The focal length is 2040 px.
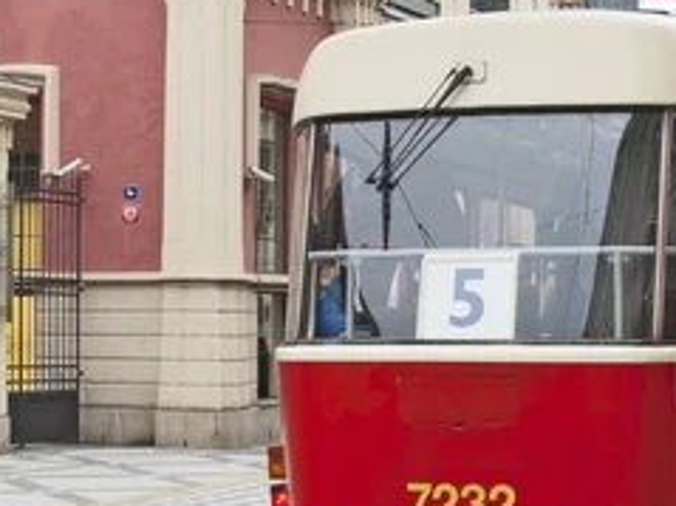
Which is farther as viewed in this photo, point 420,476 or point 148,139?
point 148,139

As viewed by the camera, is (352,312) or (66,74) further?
(66,74)

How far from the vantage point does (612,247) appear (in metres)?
7.42

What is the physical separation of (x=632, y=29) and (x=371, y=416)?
1.76m

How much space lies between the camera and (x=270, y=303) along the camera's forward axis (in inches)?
1102

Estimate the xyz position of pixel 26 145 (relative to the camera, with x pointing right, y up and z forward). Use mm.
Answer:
(-4217, 1453, 28101)

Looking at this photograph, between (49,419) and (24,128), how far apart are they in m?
4.11

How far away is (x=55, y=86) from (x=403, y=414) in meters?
20.7

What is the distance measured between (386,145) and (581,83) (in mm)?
809

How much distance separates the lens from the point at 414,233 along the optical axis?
25.4 ft

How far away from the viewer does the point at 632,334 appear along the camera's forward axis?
7.35 m

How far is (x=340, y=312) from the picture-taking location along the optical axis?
25.7 ft

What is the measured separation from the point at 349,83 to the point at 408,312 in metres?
0.99

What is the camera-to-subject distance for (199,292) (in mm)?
26286

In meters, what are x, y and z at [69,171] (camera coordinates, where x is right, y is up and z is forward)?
(-3.54, 1.08, 27.29)

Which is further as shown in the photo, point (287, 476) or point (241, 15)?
point (241, 15)

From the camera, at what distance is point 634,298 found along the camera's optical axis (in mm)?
7386

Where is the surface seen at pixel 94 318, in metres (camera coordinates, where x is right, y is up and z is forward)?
(-3.20, -0.86, 27.07)

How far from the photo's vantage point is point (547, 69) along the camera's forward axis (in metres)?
7.69

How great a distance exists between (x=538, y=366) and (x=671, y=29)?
4.69ft

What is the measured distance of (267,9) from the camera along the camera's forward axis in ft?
91.5
